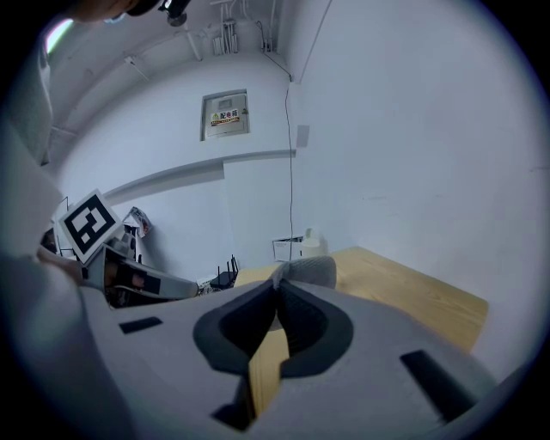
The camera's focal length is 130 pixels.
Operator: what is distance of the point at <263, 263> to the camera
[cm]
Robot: I'd estimate 116.7 cm.
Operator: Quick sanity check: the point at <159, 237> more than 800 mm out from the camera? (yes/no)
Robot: yes
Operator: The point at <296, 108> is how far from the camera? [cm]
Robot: It's about 93.2 cm away.
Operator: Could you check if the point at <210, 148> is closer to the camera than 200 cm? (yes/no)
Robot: yes
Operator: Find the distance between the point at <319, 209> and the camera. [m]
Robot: 0.999 m, roughly.
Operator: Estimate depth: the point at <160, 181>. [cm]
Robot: Around 107.4 cm.
